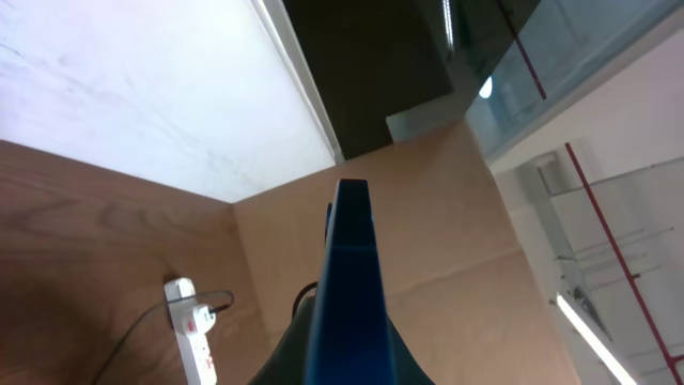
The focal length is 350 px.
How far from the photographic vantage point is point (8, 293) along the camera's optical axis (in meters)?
0.372

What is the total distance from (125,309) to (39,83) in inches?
13.21

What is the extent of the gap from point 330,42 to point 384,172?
510mm

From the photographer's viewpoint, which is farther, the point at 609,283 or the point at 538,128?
the point at 609,283

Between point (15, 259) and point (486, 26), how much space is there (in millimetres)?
832

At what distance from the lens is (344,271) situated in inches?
3.01

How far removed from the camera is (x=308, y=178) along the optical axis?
1062mm

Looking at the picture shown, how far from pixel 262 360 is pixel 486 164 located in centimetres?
82.3

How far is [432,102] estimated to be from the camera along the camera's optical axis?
1.001 m

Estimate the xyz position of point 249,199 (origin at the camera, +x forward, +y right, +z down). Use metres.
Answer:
(1.081, -0.295, 0.021)

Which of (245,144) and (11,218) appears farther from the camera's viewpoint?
(245,144)

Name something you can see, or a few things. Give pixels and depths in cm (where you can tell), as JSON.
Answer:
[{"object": "phone", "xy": [351, 278], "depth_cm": 7.4}, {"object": "black plug", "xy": [222, 307]}, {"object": "socket", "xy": [192, 332], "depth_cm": 60.7}]

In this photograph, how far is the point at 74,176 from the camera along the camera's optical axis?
1.683 ft

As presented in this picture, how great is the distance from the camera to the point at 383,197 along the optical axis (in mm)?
1017

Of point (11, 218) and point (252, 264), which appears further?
point (252, 264)

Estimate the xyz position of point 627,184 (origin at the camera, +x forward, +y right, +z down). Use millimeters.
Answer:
(2713, 2241, -66)

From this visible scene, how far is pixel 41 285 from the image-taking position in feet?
1.342

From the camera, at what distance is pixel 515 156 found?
278.0 cm
